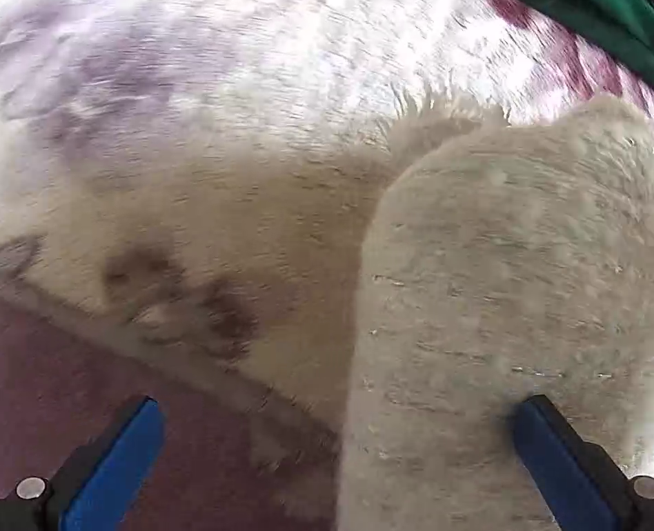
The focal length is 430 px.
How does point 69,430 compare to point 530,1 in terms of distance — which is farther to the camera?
point 530,1

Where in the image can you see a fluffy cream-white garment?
(529, 302)

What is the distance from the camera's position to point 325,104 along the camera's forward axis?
0.818 feet

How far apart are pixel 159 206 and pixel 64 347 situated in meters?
0.095

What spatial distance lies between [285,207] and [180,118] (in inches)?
3.46

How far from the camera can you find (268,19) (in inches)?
10.24

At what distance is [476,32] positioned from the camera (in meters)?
0.283

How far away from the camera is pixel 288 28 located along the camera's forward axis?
0.260 metres

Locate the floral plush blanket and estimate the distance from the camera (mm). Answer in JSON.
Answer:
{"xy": [170, 95], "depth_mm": 238}

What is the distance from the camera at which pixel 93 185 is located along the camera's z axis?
0.219 m

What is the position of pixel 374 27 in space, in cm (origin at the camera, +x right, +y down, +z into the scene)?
(3.3, -17.1, 26.9)

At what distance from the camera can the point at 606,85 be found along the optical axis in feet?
0.963

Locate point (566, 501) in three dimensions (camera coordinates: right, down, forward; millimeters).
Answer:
(54, 53, 74)

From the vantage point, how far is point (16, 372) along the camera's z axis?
188 mm

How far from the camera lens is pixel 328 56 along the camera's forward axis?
0.847ft

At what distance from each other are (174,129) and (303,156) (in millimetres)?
80

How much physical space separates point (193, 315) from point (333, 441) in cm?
9.7

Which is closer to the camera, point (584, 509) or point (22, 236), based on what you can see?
point (584, 509)
